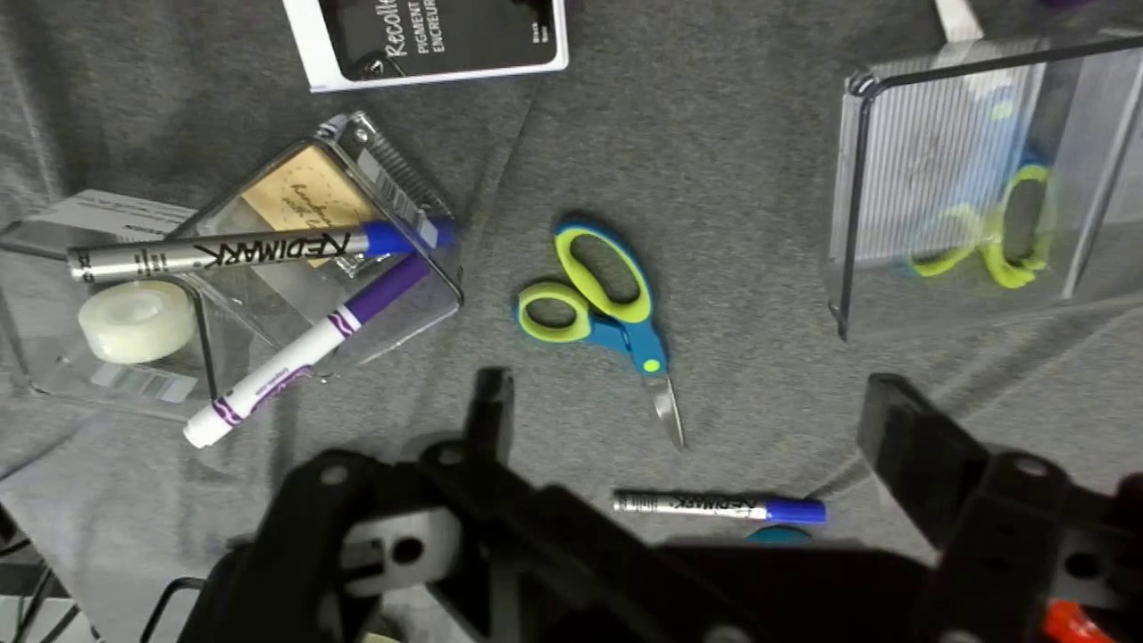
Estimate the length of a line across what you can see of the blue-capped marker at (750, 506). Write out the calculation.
Actual size ≈ 16.9 cm
Edges: (612, 496), (826, 513)
Apparent size = √((826 − 612)² + (513 − 496)²) = 215 px
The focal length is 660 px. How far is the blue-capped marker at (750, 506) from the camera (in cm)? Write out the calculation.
Depth = focal length × actual size / apparent size = 660 × 16.9 / 215 = 51.9 cm
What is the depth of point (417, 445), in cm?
48.5
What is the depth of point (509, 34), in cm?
29.2
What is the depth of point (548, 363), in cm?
43.6
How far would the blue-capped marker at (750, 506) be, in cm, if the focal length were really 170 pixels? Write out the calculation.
Depth = focal length × actual size / apparent size = 170 × 16.9 / 215 = 13.4 cm
